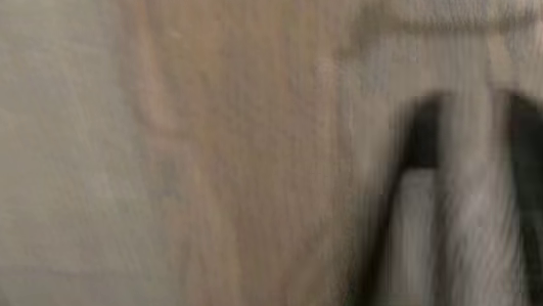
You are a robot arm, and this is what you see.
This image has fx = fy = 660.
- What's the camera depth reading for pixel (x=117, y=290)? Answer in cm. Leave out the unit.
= 47.5
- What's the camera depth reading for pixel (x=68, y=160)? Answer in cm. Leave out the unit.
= 42.7
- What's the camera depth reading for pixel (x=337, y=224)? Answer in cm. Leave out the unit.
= 39.5
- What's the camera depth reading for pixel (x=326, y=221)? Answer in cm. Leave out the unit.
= 39.6
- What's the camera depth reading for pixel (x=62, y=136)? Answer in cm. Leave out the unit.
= 41.9
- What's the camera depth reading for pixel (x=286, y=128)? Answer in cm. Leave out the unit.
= 37.1
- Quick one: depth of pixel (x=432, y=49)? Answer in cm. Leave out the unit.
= 32.3
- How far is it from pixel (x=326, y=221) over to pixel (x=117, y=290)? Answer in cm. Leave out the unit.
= 16.2
